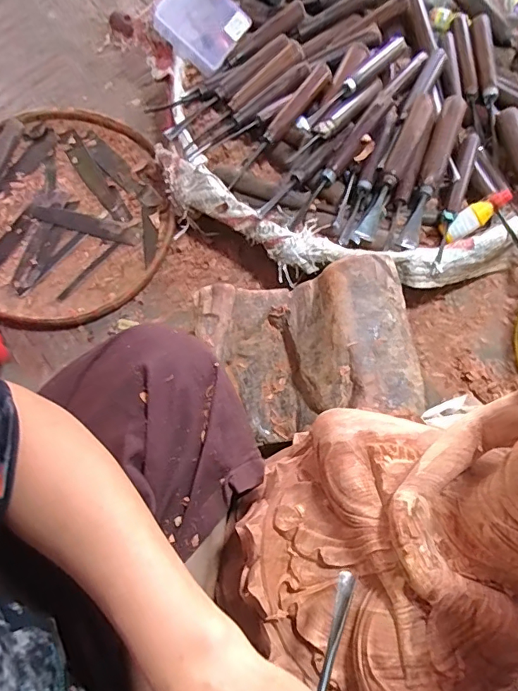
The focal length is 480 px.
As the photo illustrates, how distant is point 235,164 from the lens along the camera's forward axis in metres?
0.59

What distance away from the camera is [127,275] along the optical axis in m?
0.60

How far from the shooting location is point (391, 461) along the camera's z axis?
31.2 centimetres

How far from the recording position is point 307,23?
2.102 ft

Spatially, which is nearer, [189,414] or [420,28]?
[189,414]

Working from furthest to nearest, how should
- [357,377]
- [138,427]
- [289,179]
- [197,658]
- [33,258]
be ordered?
1. [33,258]
2. [289,179]
3. [357,377]
4. [138,427]
5. [197,658]

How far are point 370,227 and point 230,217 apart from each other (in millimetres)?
153

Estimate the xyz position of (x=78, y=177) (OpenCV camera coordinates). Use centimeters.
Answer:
(-23.8, -21.4, 66.6)

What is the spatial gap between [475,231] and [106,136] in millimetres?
486

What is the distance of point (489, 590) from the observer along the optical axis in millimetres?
260

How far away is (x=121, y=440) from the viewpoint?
0.33 metres

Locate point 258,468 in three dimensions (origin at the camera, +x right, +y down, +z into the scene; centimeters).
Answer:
(0.0, 10.7, 39.2)

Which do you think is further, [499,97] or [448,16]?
[448,16]

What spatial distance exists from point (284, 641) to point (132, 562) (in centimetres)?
12.7

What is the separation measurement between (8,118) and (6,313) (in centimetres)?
28.9

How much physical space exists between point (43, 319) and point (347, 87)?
42.9 cm

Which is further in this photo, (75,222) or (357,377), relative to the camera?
(75,222)

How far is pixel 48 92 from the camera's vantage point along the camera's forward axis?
2.404 feet

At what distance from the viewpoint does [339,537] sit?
12.31 inches

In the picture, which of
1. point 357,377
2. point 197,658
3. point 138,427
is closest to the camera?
point 197,658

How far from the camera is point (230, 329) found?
48.6 cm

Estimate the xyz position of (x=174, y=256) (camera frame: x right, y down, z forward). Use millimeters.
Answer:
(-104, -104, 612)

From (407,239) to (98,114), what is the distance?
0.45m
